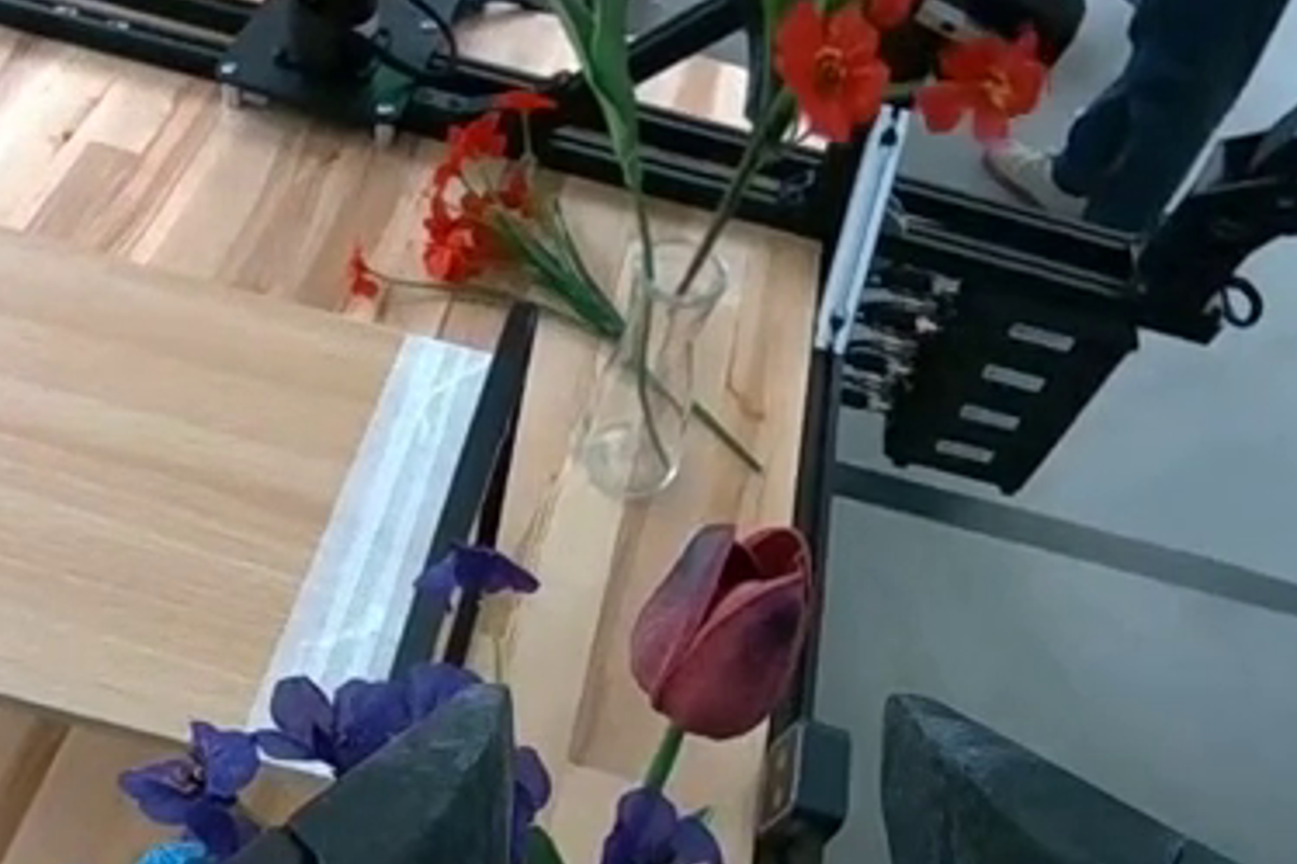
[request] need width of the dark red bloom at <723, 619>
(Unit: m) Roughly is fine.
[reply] Something like 0.03 meters.
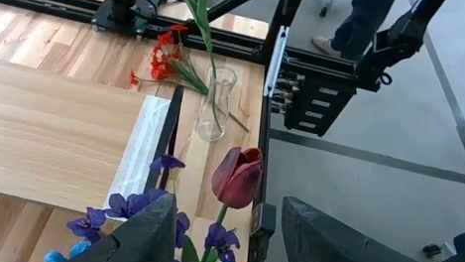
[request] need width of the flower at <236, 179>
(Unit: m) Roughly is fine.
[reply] Something like 0.03 meters.
